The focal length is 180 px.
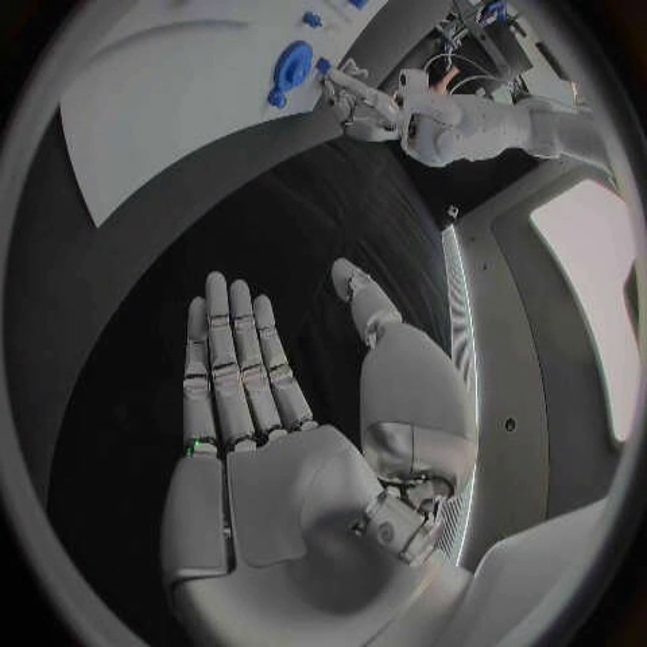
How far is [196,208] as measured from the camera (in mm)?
221

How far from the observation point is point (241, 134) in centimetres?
18.8

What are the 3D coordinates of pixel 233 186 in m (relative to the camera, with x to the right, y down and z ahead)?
(-0.157, -0.203, 0.281)

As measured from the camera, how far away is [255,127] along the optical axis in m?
0.201

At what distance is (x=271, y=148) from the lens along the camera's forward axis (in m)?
0.294

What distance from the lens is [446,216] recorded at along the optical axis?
2242 mm

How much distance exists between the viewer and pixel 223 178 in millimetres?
233

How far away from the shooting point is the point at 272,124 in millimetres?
231

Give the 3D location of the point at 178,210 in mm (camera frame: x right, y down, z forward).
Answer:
(-191, -122, 187)

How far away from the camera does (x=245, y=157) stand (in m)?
0.243

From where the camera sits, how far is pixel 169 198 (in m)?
0.155
